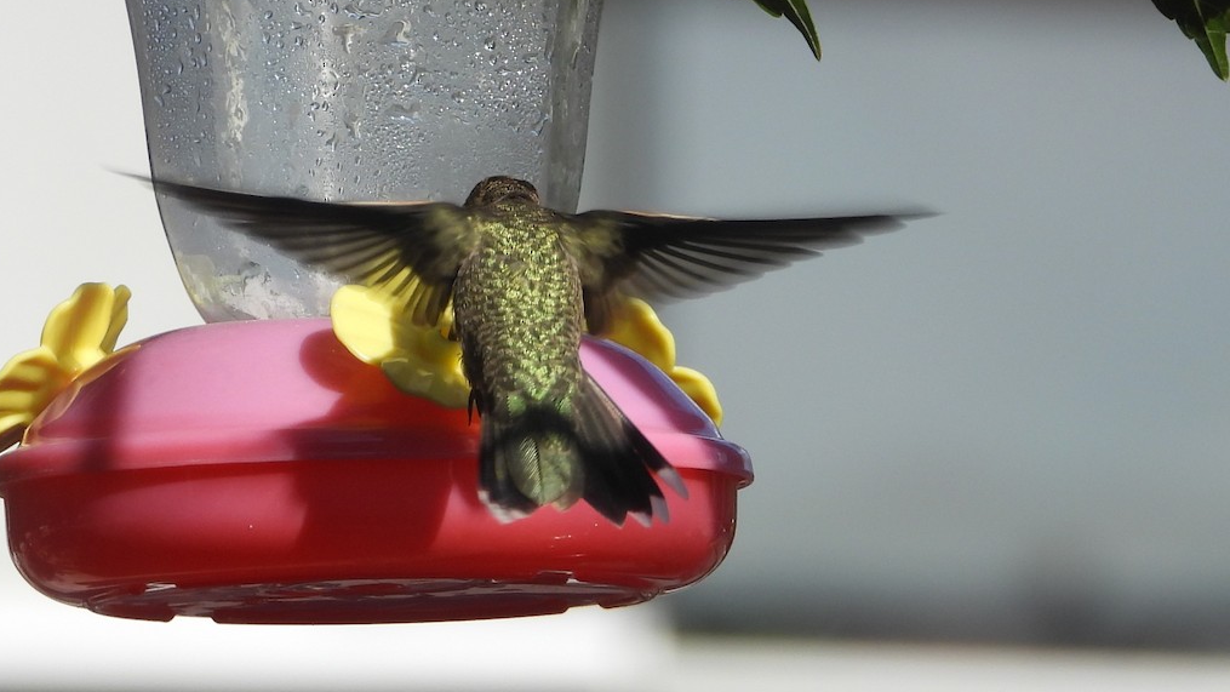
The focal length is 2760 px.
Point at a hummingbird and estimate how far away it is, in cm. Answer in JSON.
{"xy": [535, 309], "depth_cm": 42.0}
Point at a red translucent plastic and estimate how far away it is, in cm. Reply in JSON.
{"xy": [327, 495], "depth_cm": 38.6}
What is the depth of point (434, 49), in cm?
46.4
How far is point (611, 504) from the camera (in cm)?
39.0
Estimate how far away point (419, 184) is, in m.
0.464
